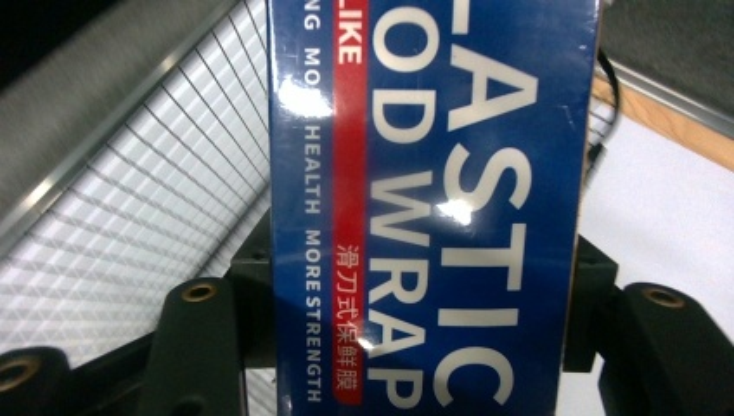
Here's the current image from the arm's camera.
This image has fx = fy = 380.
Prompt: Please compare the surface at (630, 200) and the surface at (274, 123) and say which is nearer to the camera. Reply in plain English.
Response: The surface at (274, 123) is in front.

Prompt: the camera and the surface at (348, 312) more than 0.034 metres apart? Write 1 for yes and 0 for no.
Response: 1

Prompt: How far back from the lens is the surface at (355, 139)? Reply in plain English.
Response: Approximately 0.051 metres.

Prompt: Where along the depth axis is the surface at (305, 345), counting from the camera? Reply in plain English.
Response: The surface at (305, 345) sits about 0.060 metres away.

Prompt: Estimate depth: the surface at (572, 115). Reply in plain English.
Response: It's about 0.051 metres away.

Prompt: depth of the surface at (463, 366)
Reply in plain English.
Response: It's 0.060 metres away.

